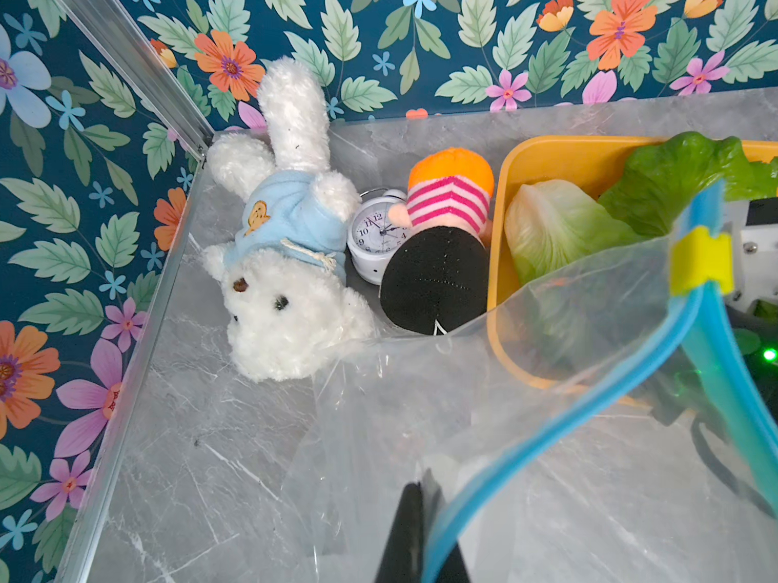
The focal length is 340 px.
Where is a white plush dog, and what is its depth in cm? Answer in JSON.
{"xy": [295, 310], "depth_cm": 30.3}
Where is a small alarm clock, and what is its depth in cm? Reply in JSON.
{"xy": [377, 237], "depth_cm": 37.6}
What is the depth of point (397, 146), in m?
0.47
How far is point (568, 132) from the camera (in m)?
0.45
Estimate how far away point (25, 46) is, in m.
0.35
